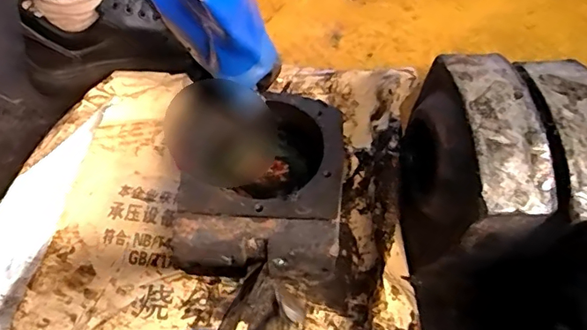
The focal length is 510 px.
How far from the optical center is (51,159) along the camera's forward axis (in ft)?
1.718

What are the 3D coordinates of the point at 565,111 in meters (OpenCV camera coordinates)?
(0.213, -0.042, 0.397)

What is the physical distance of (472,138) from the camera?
0.384 meters

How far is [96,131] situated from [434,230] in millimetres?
366

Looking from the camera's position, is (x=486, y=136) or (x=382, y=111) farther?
(x=382, y=111)

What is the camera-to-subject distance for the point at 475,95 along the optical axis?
400mm

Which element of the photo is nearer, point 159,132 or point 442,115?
point 442,115

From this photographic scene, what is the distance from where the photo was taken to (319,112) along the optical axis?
51.7 centimetres

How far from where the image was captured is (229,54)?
0.441 meters

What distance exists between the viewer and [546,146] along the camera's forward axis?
38.1 centimetres

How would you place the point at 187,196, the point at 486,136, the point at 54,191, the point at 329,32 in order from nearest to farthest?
1. the point at 486,136
2. the point at 187,196
3. the point at 54,191
4. the point at 329,32

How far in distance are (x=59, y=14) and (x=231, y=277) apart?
0.330 metres

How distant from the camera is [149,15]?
0.584m

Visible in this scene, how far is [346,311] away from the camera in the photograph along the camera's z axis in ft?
1.600

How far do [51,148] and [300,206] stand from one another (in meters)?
0.270

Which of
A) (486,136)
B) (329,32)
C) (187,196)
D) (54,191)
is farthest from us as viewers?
(329,32)

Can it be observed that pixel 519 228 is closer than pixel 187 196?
Yes

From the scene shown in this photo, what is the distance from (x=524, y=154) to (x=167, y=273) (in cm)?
34.5

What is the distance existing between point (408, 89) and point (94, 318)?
406 mm

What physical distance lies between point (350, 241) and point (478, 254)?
0.132 meters

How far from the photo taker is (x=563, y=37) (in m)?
0.678

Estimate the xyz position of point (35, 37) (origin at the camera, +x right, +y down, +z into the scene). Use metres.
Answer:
(-0.287, -0.142, 0.563)

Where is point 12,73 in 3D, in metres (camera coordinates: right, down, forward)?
(-0.351, -0.114, 0.632)
